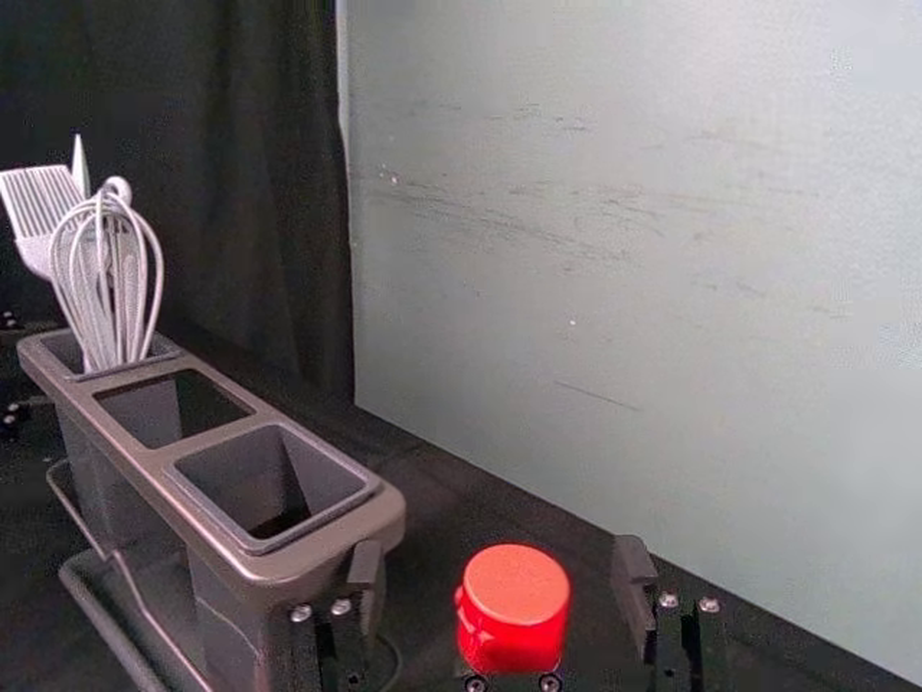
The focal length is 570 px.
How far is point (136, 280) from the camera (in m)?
0.273
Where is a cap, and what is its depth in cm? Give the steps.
Location: (515, 607)
Endpoints: (454, 605), (568, 616)
Span in pixels = √((568 - 454)² + (616 - 605)²) = 115 px
Actual span ≈ 3.1 cm
Distance from the camera = focal length × actual span / span in pixels = 570 × 3.1 / 115 = 15.4 cm
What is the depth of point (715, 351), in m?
0.647
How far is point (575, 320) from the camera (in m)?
0.745
